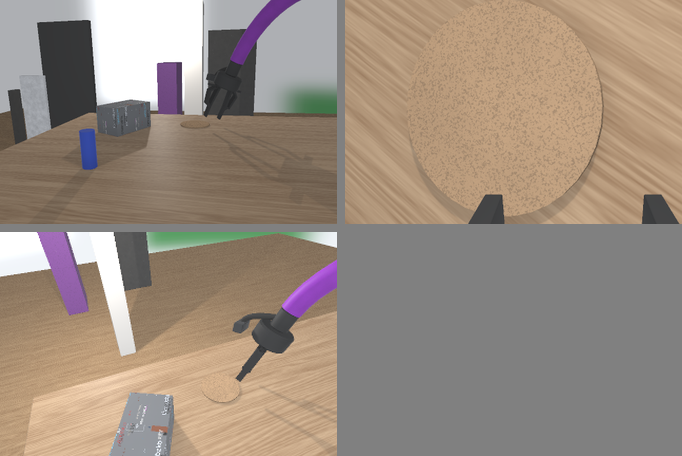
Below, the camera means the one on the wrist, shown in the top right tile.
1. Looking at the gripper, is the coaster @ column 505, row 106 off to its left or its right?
From what I can see, left.
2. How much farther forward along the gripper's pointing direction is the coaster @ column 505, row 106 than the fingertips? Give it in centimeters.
4.5 cm.
